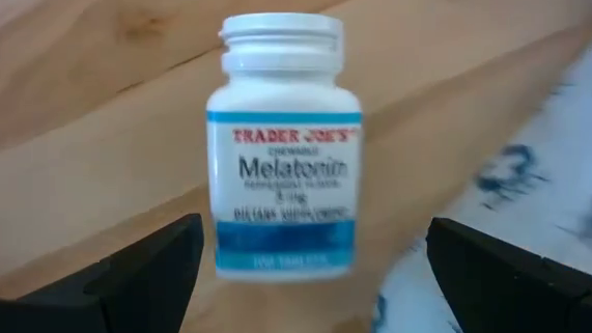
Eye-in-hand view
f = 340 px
Find the distance between the spot at 310,236 and the camera.
a: 11.1 cm
b: 18.7 cm
c: 31.7 cm
d: 6.6 cm
a

Estimate the true distance between the spot at 449,181 and the small white pill bottle at pixel 284,145.
a: 17.6 cm
b: 10.1 cm
b

What depth would a depth sensor at the camera report for the small white pill bottle at pixel 284,145?
a: 16.3 cm
b: 10.3 cm
c: 25.9 cm
d: 6.5 cm
b

If I drew a straight line from the spot at 363,139 to the spot at 350,98, how long would it be?
a: 4.7 cm
b: 2.5 cm
c: 1.3 cm
a

how much deeper in the frame is the spot at 363,139 than the spot at 350,98
a: 2.6 cm
b: 4.5 cm
b

The spot at 449,181 closer than 10 cm to the lens?
a: Yes
b: No
b

Judging from the image, how far is the spot at 513,183 from the spot at 1,161?
a: 21.7 cm
b: 55.9 cm
c: 34.8 cm
a

